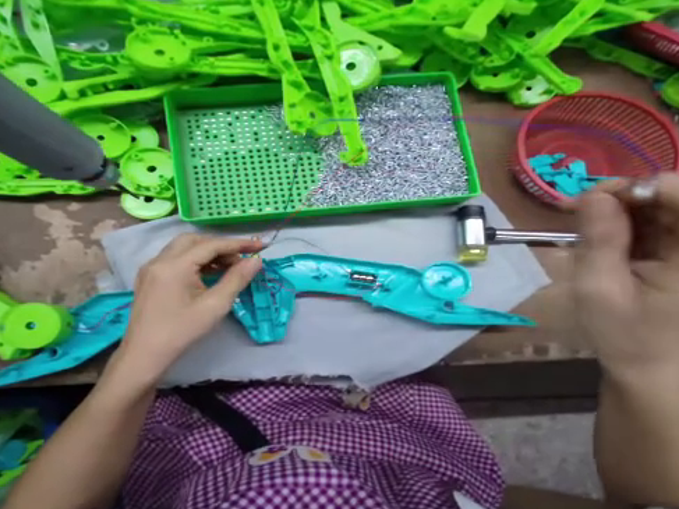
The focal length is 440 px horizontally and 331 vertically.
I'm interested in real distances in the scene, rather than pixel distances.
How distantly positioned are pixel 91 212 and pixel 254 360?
22.1 centimetres

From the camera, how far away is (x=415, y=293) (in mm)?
377

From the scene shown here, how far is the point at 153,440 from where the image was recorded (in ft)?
1.309

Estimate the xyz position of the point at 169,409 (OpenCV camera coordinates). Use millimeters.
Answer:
(-177, 215, 446)

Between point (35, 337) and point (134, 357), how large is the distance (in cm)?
11.2

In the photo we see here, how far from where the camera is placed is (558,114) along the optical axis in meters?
0.422

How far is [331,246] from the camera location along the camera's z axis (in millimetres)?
382

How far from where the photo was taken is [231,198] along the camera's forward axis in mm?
381

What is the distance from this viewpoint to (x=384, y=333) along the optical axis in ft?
1.210

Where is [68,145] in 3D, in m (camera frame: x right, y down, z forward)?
(-0.129, -0.068, 0.208)

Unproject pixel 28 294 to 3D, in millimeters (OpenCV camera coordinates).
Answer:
(-262, 46, 361)

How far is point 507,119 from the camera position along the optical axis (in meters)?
0.433

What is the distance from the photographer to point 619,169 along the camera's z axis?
1.385ft

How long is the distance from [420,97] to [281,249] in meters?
0.213

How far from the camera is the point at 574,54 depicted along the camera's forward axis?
0.457m
